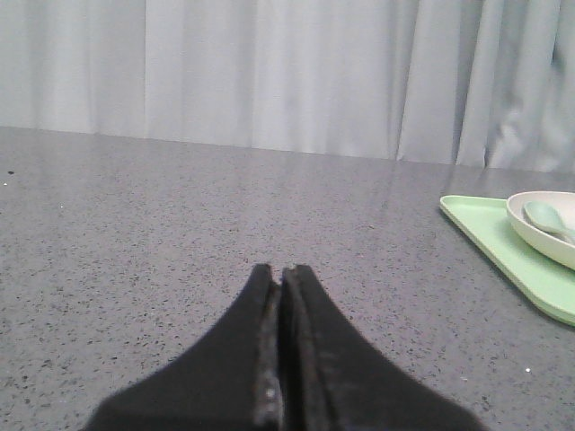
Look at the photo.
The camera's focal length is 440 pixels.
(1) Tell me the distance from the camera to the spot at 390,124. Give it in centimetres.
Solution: 76.6
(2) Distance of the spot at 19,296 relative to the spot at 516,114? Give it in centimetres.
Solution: 77.4
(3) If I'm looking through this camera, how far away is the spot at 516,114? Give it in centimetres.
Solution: 77.0
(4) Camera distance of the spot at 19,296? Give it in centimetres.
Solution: 28.9
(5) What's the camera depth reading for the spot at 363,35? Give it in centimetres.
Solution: 71.7
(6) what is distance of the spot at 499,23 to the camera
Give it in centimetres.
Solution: 71.5
